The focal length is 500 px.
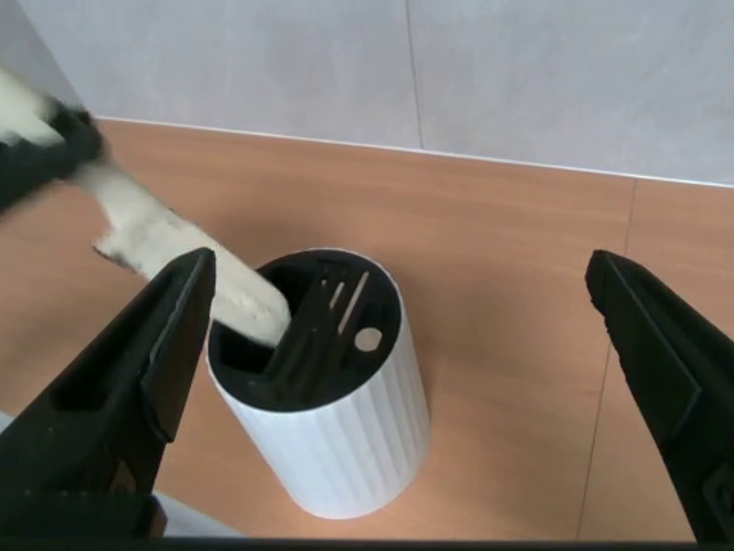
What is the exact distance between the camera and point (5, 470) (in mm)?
63

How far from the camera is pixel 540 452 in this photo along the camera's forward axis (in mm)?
451

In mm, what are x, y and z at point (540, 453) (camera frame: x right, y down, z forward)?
(157, 162, 450)

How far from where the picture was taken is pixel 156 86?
0.95 meters

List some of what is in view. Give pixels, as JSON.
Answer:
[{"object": "knife", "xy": [156, 238]}]

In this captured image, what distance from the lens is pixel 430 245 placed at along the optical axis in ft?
2.14

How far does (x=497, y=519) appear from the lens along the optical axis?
0.42 meters

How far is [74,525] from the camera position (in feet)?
0.19

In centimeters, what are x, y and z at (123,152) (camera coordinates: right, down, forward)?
(-47.8, -24.2, 97.0)

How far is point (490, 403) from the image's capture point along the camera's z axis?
49.1cm

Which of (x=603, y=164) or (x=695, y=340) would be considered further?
(x=603, y=164)

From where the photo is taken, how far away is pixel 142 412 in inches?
3.19

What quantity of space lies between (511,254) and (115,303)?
1.776 ft

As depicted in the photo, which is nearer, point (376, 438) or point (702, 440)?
point (702, 440)

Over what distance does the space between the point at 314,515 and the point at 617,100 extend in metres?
0.58

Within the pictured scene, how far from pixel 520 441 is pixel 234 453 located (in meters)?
0.28

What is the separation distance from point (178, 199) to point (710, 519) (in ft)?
2.78

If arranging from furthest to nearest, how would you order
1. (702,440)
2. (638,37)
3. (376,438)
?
(638,37) → (376,438) → (702,440)
